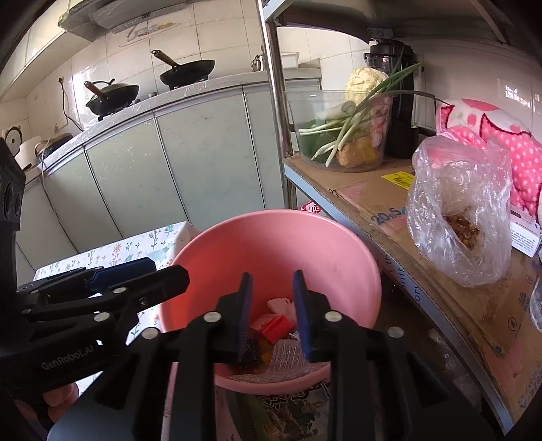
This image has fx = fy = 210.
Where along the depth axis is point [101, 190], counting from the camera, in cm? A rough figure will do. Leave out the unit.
75

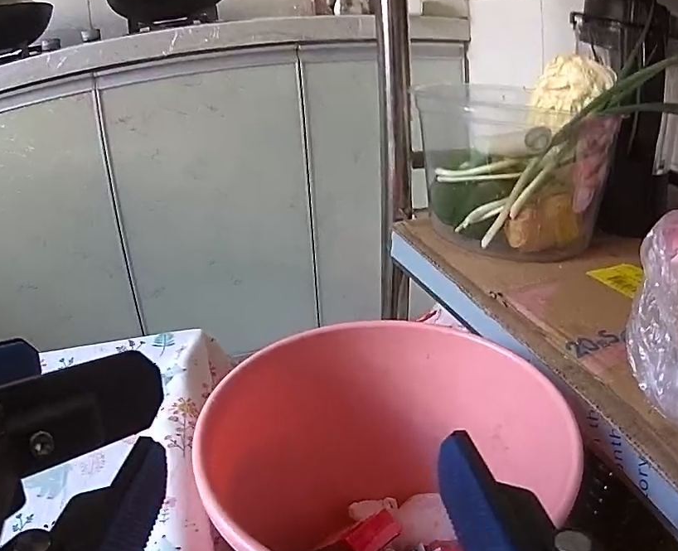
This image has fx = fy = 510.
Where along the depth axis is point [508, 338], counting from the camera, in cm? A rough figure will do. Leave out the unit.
39

